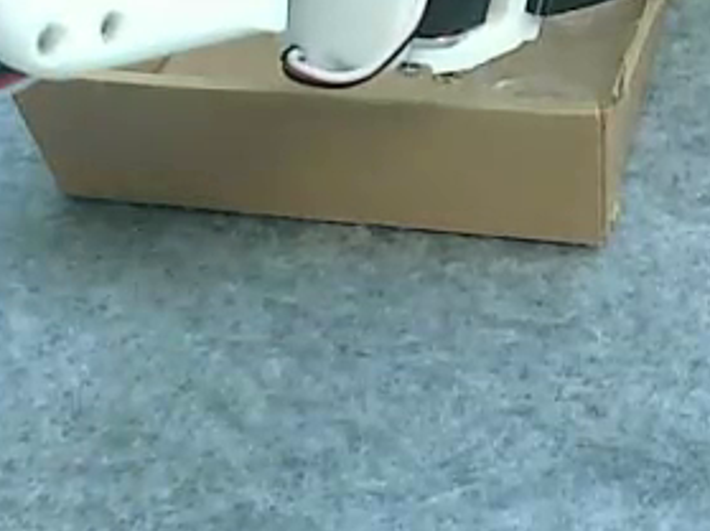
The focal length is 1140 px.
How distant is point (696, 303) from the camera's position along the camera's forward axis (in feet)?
0.858

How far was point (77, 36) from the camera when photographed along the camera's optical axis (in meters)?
0.173

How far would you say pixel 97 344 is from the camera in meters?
0.283

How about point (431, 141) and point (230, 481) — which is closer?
point (230, 481)

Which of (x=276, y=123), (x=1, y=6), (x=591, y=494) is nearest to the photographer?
(x=1, y=6)

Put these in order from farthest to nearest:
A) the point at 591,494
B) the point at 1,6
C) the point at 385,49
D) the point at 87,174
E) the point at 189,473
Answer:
the point at 87,174, the point at 189,473, the point at 591,494, the point at 385,49, the point at 1,6

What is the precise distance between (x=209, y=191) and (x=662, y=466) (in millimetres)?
139

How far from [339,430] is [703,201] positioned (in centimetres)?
11.2

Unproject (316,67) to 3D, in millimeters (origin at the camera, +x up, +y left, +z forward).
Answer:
(35, 7, 212)

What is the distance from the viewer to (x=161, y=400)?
0.266 m

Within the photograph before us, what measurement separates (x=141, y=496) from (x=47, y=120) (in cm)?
10.7

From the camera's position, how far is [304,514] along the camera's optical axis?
0.774 ft

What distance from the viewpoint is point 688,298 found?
263 millimetres

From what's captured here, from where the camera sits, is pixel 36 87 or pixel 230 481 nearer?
pixel 230 481

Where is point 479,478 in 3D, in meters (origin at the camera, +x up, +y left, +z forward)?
(-0.045, -0.026, 0.235)

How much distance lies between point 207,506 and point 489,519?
0.060m

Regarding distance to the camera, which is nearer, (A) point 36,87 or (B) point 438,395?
(B) point 438,395

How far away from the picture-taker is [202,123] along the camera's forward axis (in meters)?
0.287

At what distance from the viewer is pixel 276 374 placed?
0.267 metres

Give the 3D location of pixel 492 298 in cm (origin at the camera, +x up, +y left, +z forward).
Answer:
(-0.8, -3.3, 27.4)

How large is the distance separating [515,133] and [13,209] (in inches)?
5.74

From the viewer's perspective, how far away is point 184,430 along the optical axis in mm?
258

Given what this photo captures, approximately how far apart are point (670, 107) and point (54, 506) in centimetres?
19.2
